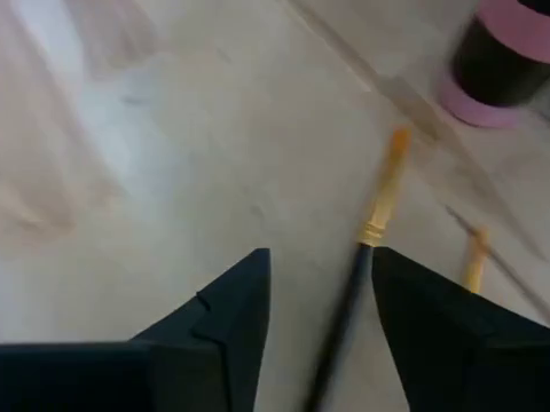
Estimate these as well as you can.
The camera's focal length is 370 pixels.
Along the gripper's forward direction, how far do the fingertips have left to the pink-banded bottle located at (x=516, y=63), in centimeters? approx. 2.0 centimeters
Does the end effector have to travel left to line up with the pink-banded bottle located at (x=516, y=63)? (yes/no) no
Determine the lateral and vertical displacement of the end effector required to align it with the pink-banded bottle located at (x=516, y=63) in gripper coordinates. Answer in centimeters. 5.4 centimeters right / 5.6 centimeters up
